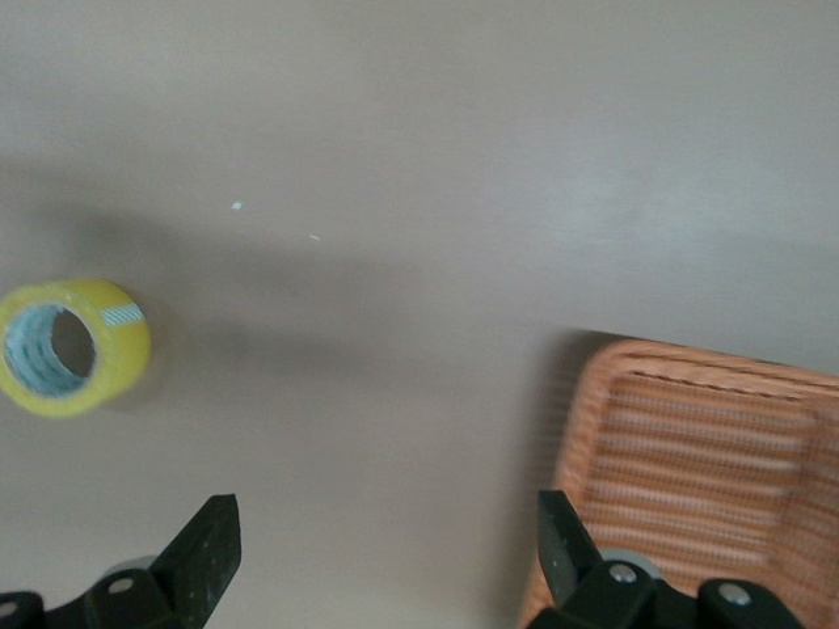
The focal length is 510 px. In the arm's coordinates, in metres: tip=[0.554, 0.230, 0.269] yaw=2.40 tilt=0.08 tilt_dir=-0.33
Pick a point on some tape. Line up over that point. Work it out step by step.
Tape: at (50, 387)
Spot straight below the gripper: (430, 340)
Error right in the picture ≈ -0.314 m
Error up in the picture ≈ -0.032 m
Picture right, in the arm's axes = (cos(yaw), sin(yaw)) = (cos(2.40), sin(2.40)) = (-0.737, 0.675)
Picture up, in the arm's axes = (-sin(yaw), cos(yaw)) = (-0.675, -0.737)
Move = error right × picture right + error up × picture up = -0.314 × (-0.737, 0.675) + (-0.032) × (-0.675, -0.737) = (0.253, -0.188) m
Goal = tip + move = (0.554, 0.230) + (0.253, -0.188) = (0.807, 0.042) m
Length of the move = √(0.253² + (-0.188)²) = 0.315 m
Lined up before moving (within 0.02 m)? 0.315 ≥ 0.02, so no
